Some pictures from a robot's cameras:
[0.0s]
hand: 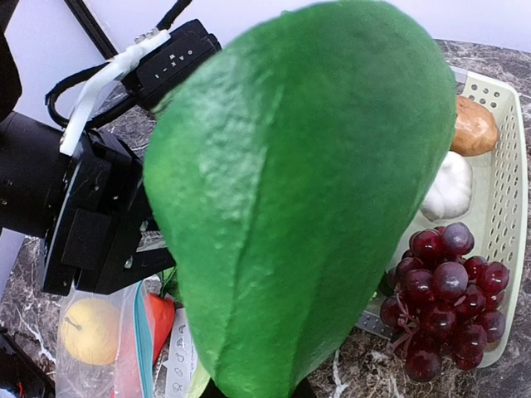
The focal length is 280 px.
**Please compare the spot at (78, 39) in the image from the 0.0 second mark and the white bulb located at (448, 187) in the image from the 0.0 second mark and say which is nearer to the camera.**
the white bulb located at (448, 187) in the image from the 0.0 second mark

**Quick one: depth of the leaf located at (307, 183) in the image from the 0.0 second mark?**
0.050 meters

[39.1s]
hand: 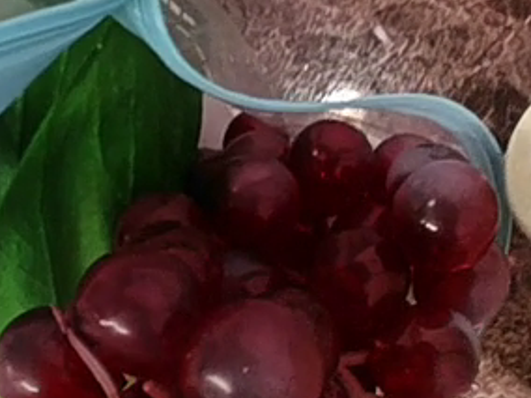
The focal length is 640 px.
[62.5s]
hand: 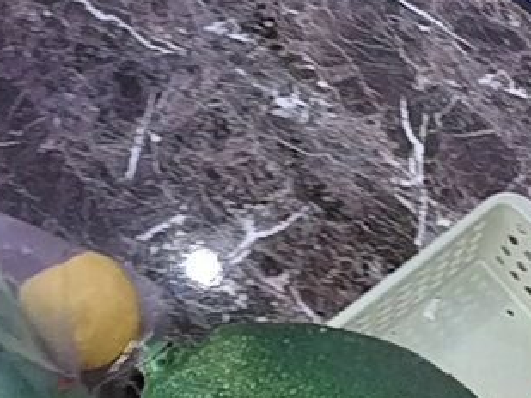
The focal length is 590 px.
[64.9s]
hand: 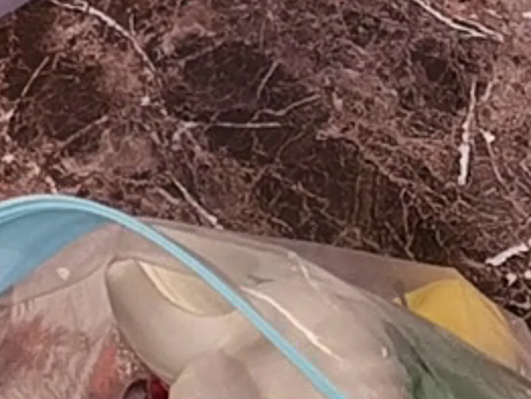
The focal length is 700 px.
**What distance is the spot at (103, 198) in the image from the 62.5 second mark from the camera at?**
0.456 meters

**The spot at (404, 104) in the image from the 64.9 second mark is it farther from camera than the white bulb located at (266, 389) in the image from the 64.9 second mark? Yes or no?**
yes

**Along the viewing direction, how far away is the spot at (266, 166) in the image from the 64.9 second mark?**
0.428 meters

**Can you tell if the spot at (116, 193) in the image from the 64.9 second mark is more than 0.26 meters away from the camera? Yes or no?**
yes

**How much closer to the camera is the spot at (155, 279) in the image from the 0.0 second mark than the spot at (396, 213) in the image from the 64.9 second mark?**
0.111 meters

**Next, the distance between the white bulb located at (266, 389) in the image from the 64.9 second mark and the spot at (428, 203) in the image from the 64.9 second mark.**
0.236 meters

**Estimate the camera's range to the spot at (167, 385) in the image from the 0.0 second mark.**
0.235 meters

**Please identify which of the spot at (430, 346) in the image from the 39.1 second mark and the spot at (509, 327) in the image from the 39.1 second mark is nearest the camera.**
the spot at (430, 346) in the image from the 39.1 second mark

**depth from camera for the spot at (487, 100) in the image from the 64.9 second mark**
0.433 meters

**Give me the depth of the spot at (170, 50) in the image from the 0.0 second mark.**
0.118 meters

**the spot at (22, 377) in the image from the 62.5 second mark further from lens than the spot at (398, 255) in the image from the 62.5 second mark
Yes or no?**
no

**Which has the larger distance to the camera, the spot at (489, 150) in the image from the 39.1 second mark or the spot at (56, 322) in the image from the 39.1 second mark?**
the spot at (489, 150) in the image from the 39.1 second mark

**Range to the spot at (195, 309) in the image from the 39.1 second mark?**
0.090 meters

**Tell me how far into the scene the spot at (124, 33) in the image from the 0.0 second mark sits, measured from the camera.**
0.615 meters

